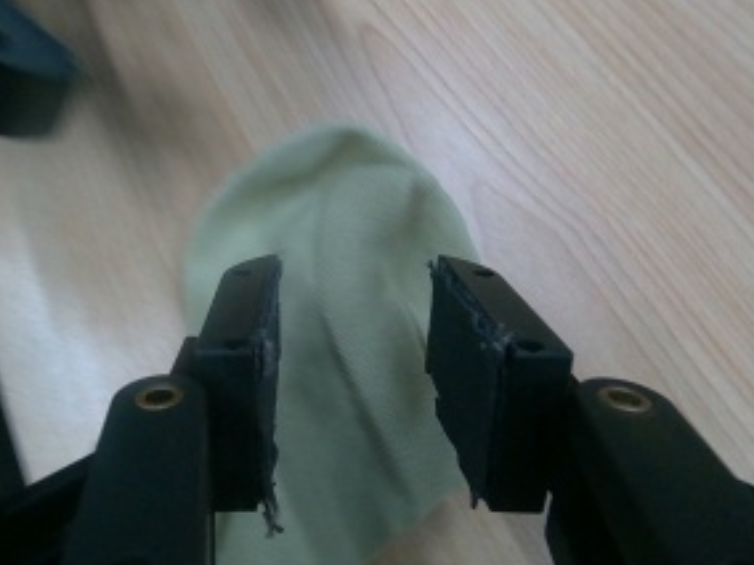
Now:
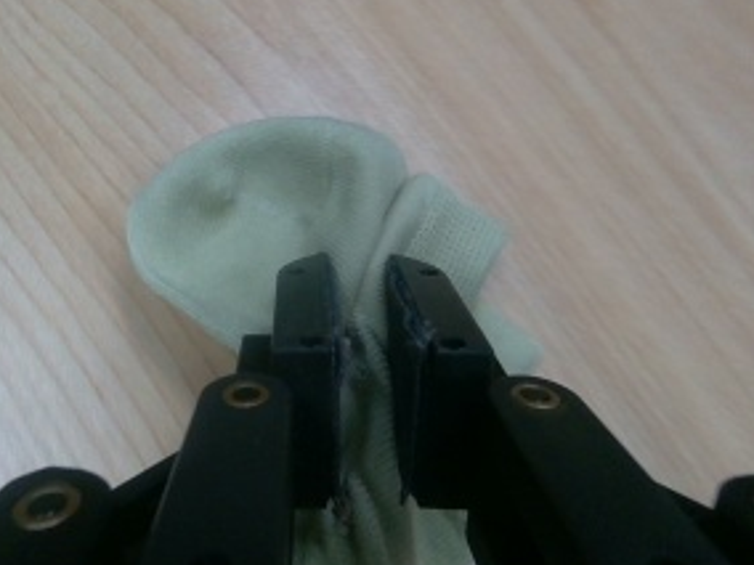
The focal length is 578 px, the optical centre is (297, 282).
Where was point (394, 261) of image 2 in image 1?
on the gripper
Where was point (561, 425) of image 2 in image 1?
on the gripper
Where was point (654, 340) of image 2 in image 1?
out of view
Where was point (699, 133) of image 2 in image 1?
out of view
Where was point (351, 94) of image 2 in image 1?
out of view
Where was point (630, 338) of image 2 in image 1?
out of view
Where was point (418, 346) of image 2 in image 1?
on the gripper
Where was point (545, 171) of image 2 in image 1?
out of view
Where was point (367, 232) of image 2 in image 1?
moved
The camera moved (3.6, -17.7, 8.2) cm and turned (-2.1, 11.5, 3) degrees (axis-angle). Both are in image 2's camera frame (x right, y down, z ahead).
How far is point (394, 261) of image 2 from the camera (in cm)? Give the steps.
In image 1: it moves with the camera, so can't triangulate
Depth ≈ 9.6 cm
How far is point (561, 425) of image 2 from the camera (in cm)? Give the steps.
In image 1: it moves with the camera, so can't triangulate
Depth ≈ 6.5 cm
